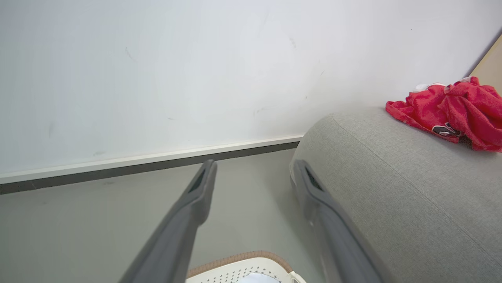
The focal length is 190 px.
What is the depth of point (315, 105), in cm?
77.7
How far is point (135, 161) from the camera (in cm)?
59.6
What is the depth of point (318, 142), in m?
0.49
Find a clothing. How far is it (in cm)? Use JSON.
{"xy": [451, 110], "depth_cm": 38.2}
